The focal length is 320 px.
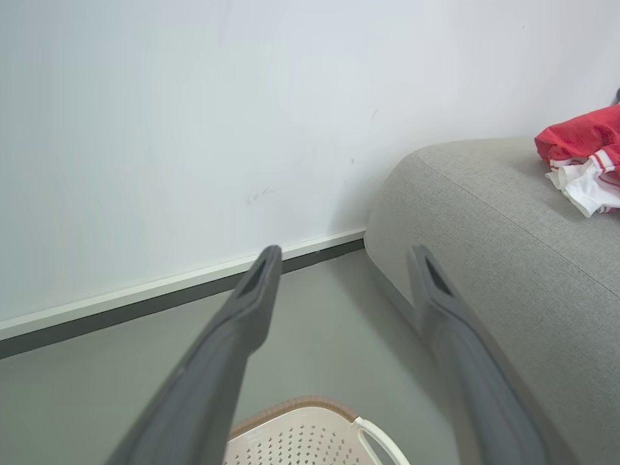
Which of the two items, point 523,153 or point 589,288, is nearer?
point 589,288

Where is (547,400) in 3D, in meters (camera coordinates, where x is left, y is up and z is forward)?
(-0.282, -0.200, 0.332)

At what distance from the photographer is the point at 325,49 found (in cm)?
46.2

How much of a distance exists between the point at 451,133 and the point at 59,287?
0.783m

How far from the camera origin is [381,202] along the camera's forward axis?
1.802 ft

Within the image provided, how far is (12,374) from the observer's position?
0.442 m

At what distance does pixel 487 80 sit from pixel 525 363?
604mm

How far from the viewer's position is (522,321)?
13.88 inches

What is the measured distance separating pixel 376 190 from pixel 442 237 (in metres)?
0.269

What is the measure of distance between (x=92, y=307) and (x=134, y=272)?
7.7 centimetres

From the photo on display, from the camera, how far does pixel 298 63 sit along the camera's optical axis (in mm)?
455

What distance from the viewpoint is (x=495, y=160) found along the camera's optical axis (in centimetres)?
47.3

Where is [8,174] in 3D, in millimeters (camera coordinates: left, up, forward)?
(331, 64, 364)

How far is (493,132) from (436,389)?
641mm

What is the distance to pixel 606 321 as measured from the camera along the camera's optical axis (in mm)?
291

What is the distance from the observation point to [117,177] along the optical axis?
0.423 metres

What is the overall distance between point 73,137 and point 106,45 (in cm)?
10.8

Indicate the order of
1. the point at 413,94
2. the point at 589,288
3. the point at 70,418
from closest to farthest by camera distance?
the point at 589,288, the point at 70,418, the point at 413,94

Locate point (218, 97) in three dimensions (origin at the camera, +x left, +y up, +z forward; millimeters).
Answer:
(118, 176, 429)

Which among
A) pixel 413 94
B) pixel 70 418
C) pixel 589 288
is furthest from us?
pixel 413 94

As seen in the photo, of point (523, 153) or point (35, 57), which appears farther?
point (523, 153)

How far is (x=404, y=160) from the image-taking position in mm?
528
